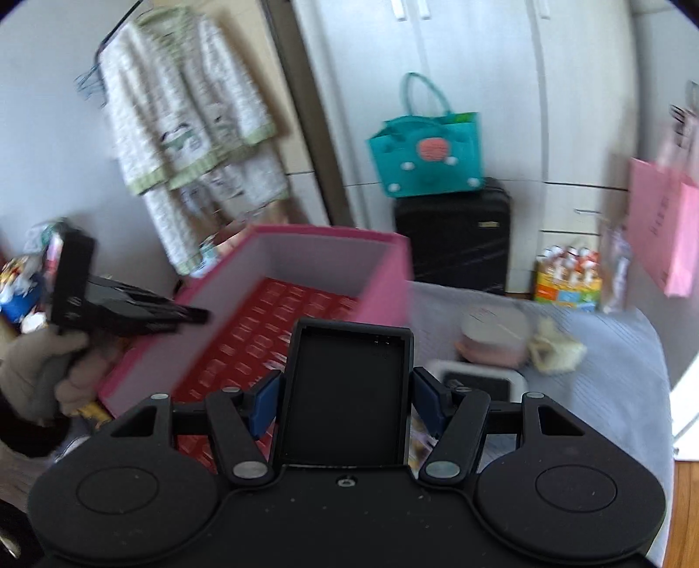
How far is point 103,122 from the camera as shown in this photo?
101.8 centimetres

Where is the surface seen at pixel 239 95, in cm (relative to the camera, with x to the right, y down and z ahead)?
(-37.6, -74.0, 94.5)

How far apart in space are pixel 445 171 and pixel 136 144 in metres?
0.911

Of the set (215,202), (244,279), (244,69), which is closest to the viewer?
(244,279)

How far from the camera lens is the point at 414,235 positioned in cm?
93.2

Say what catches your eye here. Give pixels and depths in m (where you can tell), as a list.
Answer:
- black suitcase (455,236): 0.896 m
- pink bag (664,227)
- black rectangular tray (347,393): 0.120 m
- teal bag (426,157): 0.783 m
- pink case (492,339): 0.283 m

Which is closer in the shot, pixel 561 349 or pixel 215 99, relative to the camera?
pixel 561 349

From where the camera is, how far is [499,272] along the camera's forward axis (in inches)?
36.96

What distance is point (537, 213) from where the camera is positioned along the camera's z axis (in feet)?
3.180

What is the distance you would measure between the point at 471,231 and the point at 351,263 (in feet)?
2.091

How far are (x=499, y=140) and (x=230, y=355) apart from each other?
3.211 ft

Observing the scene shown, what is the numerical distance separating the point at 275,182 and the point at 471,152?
2.689ft

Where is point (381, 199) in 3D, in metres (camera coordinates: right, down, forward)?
(0.131, -0.377, 1.144)

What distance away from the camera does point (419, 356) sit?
1.106 feet

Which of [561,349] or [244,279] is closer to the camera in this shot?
[561,349]

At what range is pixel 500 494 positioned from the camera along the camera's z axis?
4.6cm

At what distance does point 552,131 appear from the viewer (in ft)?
2.483

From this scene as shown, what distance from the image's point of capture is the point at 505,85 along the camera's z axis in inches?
28.33
